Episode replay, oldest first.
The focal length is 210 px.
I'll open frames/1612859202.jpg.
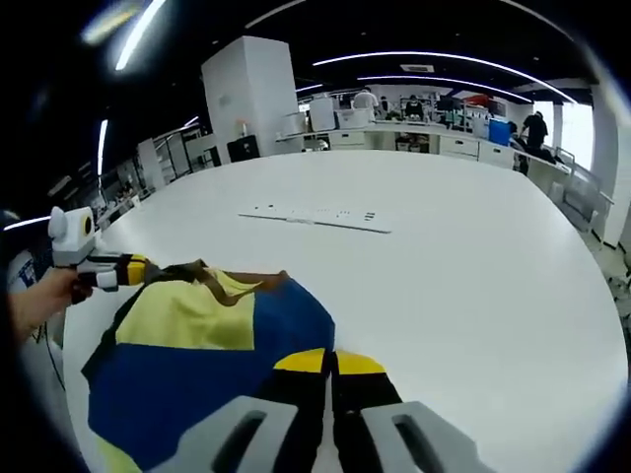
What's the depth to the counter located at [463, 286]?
Around 17.7cm.
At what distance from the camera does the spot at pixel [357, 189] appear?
Its depth is about 41.2cm.
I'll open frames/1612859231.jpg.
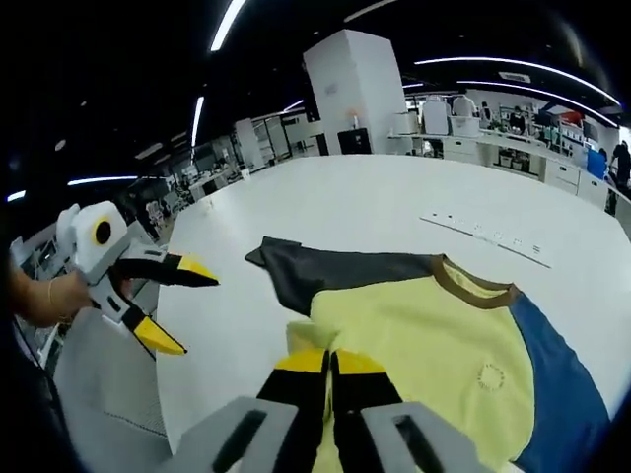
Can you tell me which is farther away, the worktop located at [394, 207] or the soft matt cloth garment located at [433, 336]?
The worktop is further.
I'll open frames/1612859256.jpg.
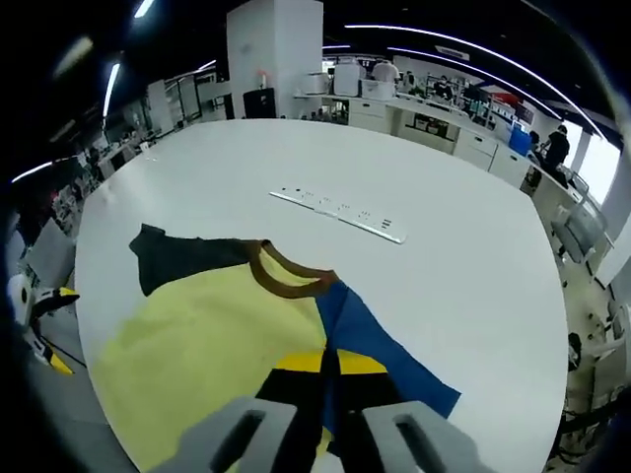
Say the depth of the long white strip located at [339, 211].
Estimated at 38.5cm.
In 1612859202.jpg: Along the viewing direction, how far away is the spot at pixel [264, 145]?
236.0cm, roughly.
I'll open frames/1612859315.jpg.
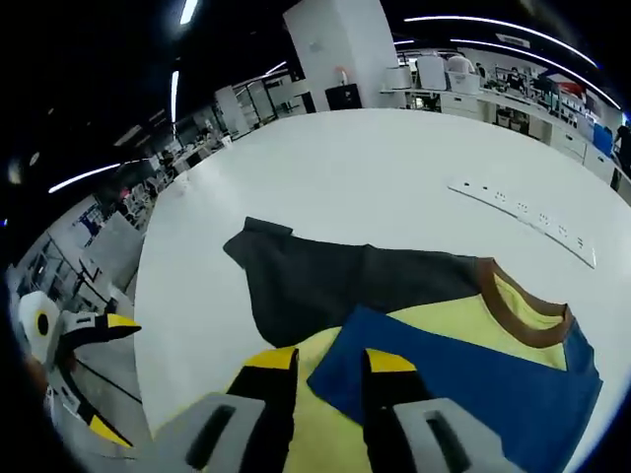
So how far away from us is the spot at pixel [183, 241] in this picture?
Roughly 38.9cm.
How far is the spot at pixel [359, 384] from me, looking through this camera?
Estimated at 13.3cm.
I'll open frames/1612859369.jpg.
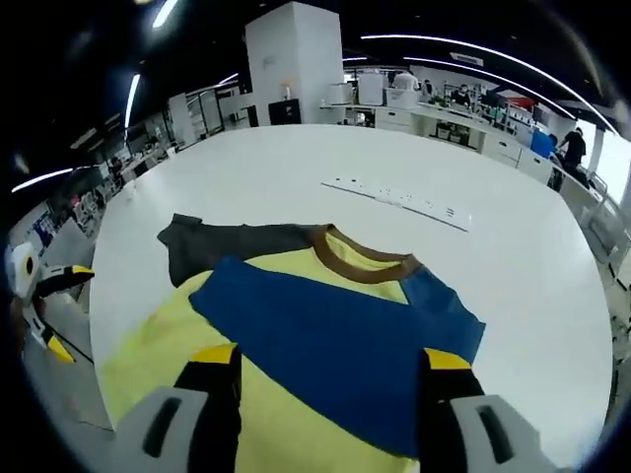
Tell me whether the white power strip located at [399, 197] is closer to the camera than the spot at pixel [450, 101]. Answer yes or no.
Yes
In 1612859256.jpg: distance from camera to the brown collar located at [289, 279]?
Roughly 27.9cm.
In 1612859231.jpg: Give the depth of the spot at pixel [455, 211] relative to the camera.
I'd say 39.2cm.
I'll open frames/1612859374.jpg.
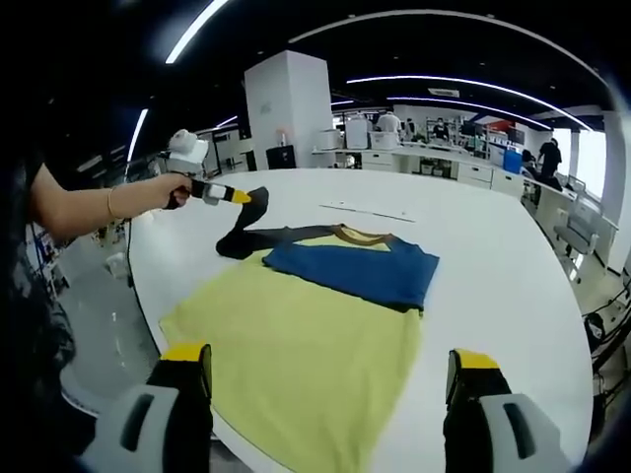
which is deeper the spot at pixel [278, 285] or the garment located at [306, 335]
The more distant is the spot at pixel [278, 285].
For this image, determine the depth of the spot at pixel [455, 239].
Close to 41.0cm.
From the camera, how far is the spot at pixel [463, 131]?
Around 407.0cm.
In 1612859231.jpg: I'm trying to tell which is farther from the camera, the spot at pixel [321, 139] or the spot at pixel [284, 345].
Probably the spot at pixel [321, 139].
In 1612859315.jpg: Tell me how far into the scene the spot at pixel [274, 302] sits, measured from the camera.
That's 21.3cm.
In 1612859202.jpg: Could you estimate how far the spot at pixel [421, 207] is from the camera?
I'd estimate 31.9cm.
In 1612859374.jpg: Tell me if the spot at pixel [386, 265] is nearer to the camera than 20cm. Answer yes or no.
No
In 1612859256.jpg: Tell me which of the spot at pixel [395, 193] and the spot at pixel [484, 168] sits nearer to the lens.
The spot at pixel [395, 193], by the look of it.
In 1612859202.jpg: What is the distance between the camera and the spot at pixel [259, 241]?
Estimated at 30.1cm.
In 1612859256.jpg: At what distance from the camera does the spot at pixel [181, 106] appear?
Approximately 350.1cm.
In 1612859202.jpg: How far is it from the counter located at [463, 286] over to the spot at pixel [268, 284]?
Looks like 19.3cm.
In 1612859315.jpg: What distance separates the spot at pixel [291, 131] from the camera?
86.5cm.
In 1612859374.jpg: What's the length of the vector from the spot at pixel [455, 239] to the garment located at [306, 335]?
~38.5cm
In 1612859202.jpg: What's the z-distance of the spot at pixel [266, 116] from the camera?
Roughly 224.7cm from the viewpoint.
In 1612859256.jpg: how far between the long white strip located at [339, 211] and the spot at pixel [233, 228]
Close to 20.2cm.
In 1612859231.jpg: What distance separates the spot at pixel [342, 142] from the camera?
That's 248.4cm.
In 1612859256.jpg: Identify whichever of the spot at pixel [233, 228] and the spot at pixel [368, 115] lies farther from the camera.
The more distant is the spot at pixel [368, 115].
